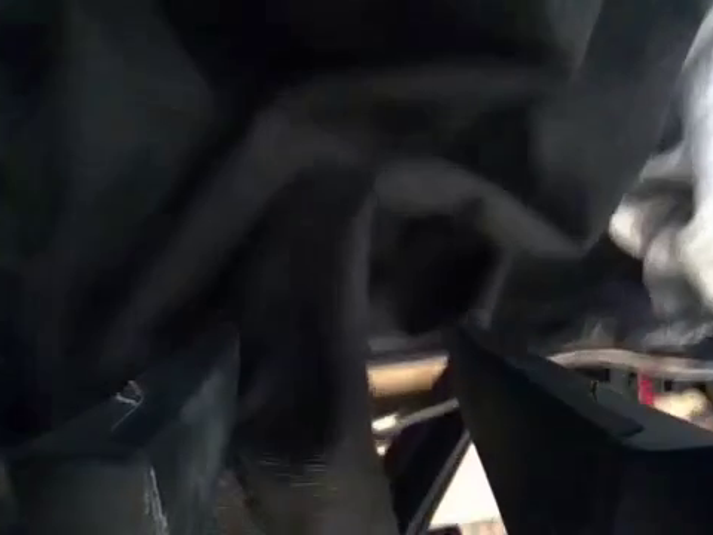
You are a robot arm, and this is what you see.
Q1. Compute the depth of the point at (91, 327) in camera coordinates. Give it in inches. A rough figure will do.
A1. About 5 inches.

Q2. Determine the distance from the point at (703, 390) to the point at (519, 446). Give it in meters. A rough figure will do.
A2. Looks like 0.23 meters.

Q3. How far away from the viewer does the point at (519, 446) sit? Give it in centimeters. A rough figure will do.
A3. 8 centimeters or so.

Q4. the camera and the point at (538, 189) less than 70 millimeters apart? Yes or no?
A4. No.

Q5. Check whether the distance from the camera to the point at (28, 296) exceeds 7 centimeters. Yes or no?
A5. Yes.

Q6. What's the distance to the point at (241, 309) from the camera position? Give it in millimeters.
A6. Roughly 132 millimeters from the viewpoint.

